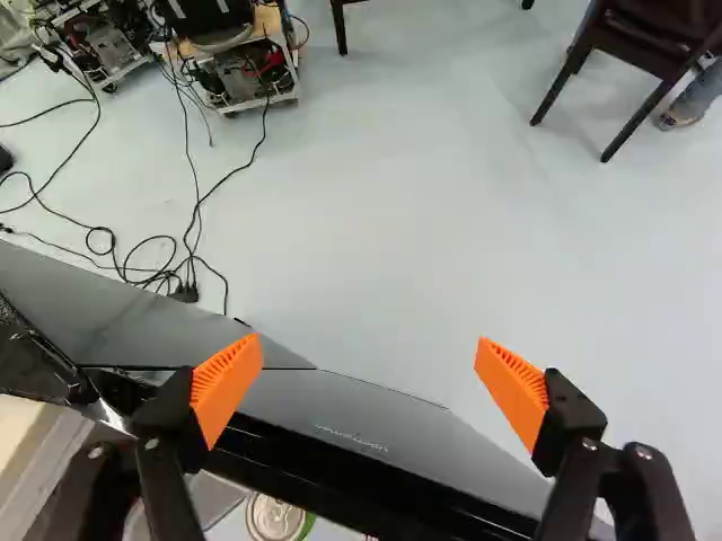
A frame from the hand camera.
Prompt: I want the one farther from the camera, the spot at <311, 55> or the dark chair at <643, 46>.
Response: The spot at <311, 55>.

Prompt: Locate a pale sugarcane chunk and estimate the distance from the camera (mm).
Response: Pale sugarcane chunk not found.

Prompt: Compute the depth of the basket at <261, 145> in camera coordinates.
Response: No basket in view.

